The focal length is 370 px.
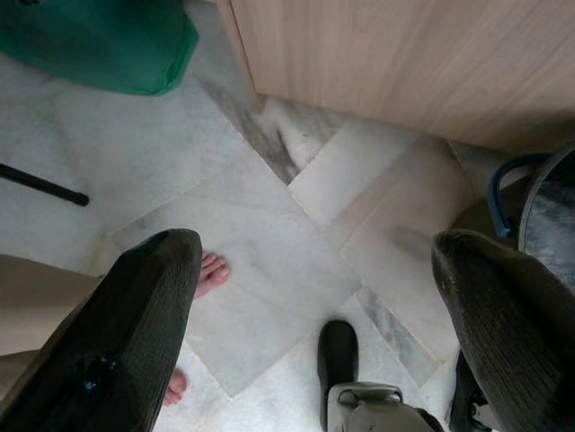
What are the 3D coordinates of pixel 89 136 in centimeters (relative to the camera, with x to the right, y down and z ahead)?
(-41.1, -16.0, 73.1)

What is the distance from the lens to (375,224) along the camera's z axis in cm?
67.8

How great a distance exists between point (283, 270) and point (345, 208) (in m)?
0.164

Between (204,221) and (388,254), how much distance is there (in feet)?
1.151

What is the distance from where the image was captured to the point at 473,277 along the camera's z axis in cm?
8.0

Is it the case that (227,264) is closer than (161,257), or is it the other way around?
(161,257)

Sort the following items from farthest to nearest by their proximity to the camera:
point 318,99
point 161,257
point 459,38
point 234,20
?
point 318,99, point 234,20, point 459,38, point 161,257

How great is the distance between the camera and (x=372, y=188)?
27.05 inches

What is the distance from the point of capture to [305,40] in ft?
1.402

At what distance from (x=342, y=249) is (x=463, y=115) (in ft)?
0.984

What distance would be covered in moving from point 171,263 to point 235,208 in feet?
2.040

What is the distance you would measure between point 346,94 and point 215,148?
0.289 m

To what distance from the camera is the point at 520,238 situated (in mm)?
398

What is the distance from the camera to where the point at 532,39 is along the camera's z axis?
1.092 feet

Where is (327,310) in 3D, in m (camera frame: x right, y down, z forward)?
(0.065, 0.172, 0.658)

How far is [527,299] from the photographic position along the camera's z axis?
0.212ft

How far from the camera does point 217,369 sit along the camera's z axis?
646 millimetres

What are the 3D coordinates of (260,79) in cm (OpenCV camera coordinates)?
(-4.9, -21.5, 57.4)

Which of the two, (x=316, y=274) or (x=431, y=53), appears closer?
(x=431, y=53)

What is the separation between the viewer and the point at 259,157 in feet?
2.313

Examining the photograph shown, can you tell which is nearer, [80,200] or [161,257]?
[161,257]

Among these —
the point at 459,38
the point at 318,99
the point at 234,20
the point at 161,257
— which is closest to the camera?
the point at 161,257

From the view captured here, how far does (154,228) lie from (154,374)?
0.669 meters
